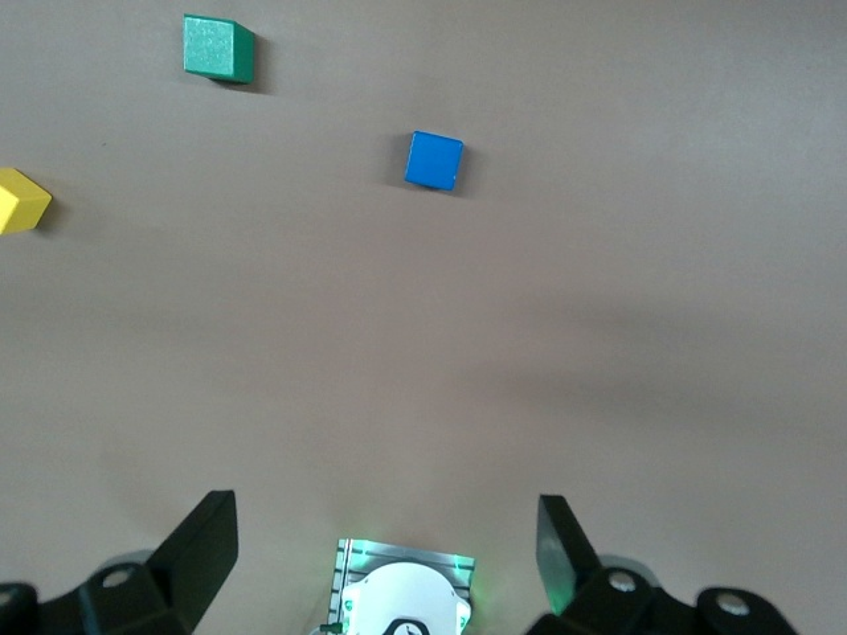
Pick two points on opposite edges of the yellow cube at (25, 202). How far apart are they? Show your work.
Physical span ≈ 5.6 cm
Edges: (25, 177), (25, 229)
Span in the image = 229 - 177 = 52 px
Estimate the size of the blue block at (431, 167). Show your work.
Physical span ≈ 4.9 cm
Edges: (428, 185), (439, 135)
Span in the image = √((439 - 428)² + (185 - 135)²) = 51 px
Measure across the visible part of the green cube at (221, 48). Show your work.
Physical span ≈ 6.3 cm
Edges: (184, 48), (253, 48)
Span in the image = 253 - 184 = 69 px
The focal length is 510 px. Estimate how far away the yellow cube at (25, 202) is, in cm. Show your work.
Distance = focal length · physical span / span in the image = 510 · 5.6 / 52 = 54.9 cm
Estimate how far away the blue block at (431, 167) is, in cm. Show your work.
Distance = focal length · physical span / span in the image = 510 · 4.9 / 51 = 49.0 cm
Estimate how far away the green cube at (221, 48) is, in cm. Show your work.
Distance = focal length · physical span / span in the image = 510 · 6.3 / 69 = 46.6 cm
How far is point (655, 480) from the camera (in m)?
0.672
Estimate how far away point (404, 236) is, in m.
0.579
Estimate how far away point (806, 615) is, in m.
0.737
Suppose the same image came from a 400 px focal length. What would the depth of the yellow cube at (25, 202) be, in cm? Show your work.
Distance = focal length · physical span / span in the image = 400 · 5.6 / 52 = 43.1 cm
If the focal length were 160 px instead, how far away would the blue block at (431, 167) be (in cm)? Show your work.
Distance = focal length · physical span / span in the image = 160 · 4.9 / 51 = 15.4 cm
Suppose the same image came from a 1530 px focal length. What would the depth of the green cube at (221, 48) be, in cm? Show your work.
Distance = focal length · physical span / span in the image = 1530 · 6.3 / 69 = 139.7 cm
